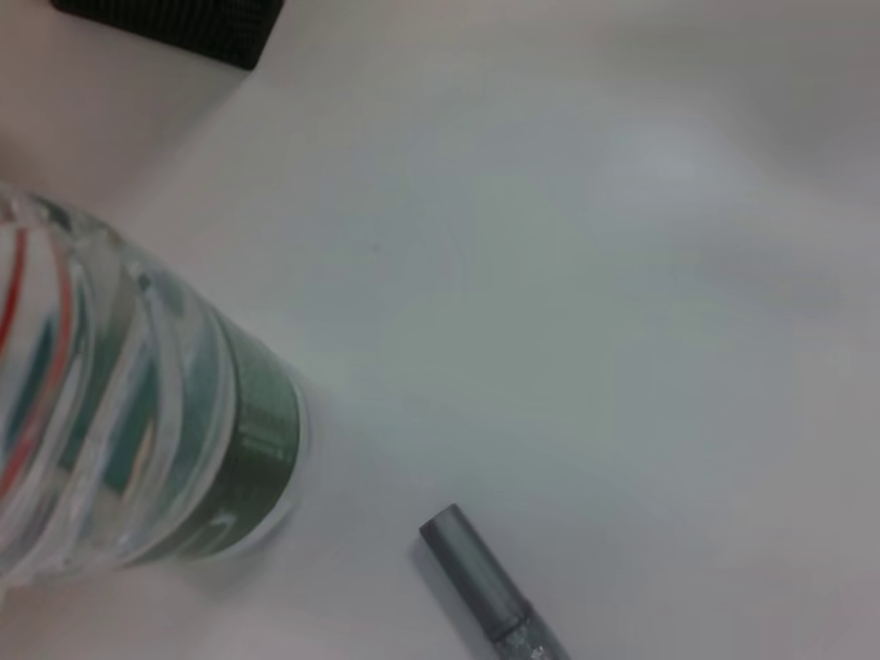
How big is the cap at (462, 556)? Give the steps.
Real size ≈ 3.3 cm
Endpoints: (433, 517), (514, 627)
Size in the image = √((514 − 433)² + (627 − 517)²) = 137 px
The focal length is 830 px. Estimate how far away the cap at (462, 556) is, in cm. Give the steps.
Distance from the camera = focal length × real size ÷ size in the image = 830 × 3.3 ÷ 137 = 20.0 cm
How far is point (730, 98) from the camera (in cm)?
24.5
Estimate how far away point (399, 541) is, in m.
0.22
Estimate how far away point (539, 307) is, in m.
0.23
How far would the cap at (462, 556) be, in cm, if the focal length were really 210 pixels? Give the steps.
Distance from the camera = focal length × real size ÷ size in the image = 210 × 3.3 ÷ 137 = 5.1 cm
